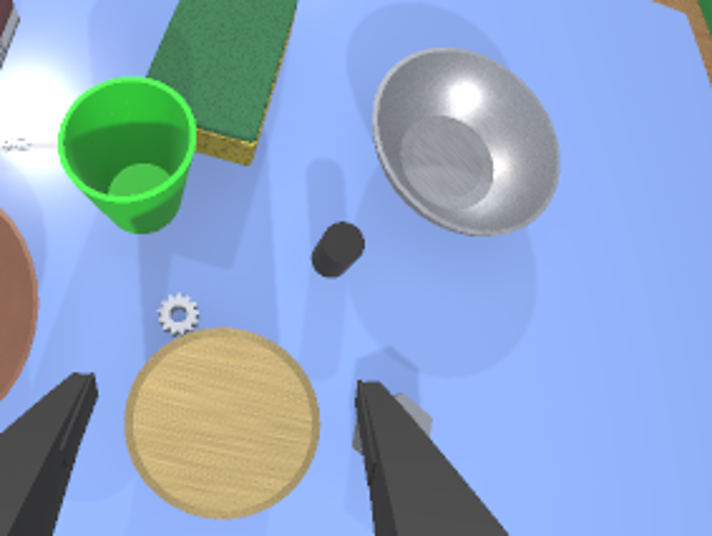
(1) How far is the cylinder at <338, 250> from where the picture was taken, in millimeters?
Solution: 309 mm
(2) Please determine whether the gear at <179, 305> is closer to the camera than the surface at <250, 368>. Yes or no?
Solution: no
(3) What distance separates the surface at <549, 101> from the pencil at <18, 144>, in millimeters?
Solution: 382 mm
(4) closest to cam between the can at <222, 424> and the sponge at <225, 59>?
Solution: the can
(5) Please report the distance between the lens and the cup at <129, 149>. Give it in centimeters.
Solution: 30.6 cm
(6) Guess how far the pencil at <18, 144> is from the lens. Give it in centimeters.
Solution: 30.1 cm
